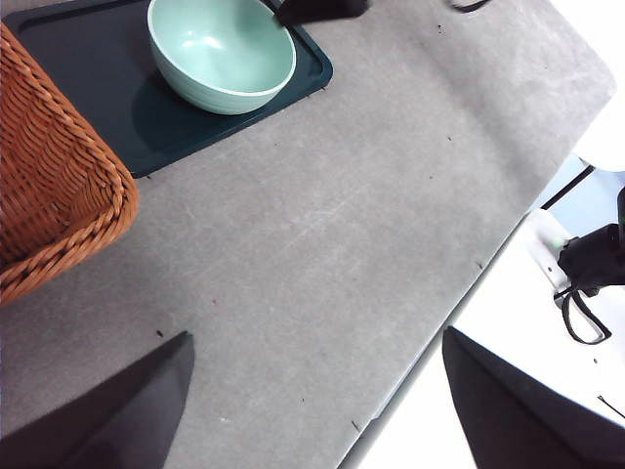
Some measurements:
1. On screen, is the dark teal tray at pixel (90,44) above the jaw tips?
Yes.
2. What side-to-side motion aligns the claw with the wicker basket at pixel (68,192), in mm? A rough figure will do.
Left 166 mm.
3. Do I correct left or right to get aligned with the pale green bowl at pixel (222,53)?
Left.
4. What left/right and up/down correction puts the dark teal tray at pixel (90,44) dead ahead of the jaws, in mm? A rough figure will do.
Left 192 mm / up 90 mm.
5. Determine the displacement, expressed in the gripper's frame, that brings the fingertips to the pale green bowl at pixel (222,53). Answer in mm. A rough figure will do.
Left 94 mm / up 85 mm / forward 351 mm.
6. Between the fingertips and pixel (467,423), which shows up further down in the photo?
Pixel (467,423).
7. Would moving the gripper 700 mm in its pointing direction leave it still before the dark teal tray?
No.
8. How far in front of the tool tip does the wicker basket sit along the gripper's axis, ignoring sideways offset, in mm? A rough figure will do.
179 mm.
